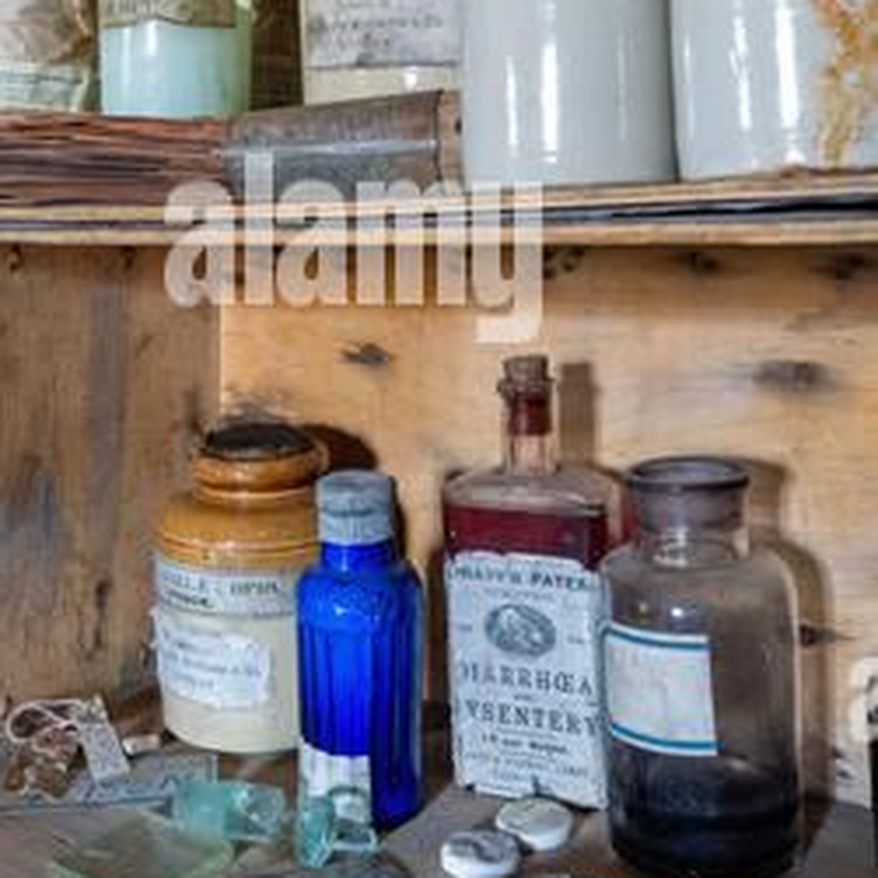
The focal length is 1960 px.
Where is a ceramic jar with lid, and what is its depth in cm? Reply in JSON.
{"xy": [236, 585], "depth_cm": 86.7}
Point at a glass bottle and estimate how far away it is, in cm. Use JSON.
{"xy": [526, 606], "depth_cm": 83.1}
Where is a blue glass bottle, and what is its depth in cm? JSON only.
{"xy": [362, 652], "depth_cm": 82.3}
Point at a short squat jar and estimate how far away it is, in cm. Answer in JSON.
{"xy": [701, 680], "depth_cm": 76.4}
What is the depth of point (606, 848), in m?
0.805
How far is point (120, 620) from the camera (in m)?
0.995
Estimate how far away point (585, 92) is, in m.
0.700
